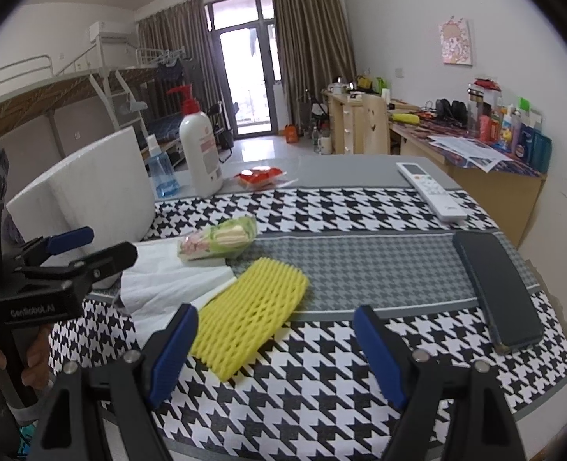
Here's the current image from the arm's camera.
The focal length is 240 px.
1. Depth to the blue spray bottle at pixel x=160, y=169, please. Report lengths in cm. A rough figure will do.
41
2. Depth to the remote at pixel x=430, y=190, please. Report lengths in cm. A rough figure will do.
31
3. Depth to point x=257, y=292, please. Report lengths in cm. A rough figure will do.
20
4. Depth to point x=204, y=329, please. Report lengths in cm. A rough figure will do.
17
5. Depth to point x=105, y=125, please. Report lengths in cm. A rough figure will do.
235
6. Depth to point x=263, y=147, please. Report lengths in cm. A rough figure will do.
326
